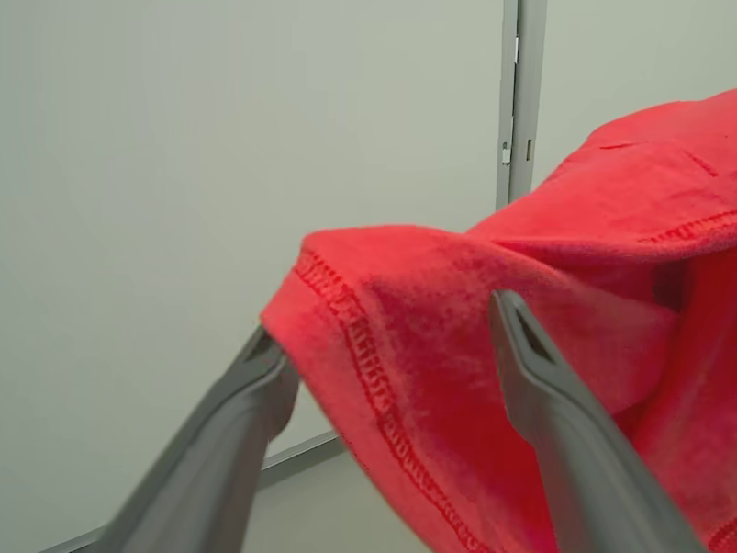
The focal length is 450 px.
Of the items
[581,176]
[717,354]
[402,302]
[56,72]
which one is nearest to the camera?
[402,302]

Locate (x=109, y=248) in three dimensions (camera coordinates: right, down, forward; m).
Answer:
(-0.283, -0.031, 0.500)

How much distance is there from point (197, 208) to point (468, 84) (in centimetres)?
41.3

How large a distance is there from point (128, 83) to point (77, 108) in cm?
5.5

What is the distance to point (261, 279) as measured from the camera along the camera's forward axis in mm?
596

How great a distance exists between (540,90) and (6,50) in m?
0.681

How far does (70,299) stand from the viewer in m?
0.499

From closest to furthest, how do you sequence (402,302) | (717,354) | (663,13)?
(402,302), (717,354), (663,13)

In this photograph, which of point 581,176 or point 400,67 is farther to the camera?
point 400,67

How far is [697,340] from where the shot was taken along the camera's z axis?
0.165 meters

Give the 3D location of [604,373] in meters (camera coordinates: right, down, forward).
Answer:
(0.080, 0.033, 0.147)

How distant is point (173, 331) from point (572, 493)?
22.49 inches

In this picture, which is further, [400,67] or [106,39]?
[400,67]

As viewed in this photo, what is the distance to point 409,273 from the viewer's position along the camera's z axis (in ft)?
0.340

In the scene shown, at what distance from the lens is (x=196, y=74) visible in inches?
18.86

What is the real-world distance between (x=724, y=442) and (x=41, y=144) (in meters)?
0.568

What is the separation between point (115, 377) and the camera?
1.807ft

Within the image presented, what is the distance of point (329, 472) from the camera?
29.46 inches

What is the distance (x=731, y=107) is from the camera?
0.525 ft

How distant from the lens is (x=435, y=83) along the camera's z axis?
618 millimetres

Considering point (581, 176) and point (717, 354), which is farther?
point (717, 354)

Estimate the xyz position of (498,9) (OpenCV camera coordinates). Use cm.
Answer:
(18.6, -37.9, 62.3)

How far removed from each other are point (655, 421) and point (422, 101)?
54.2 cm
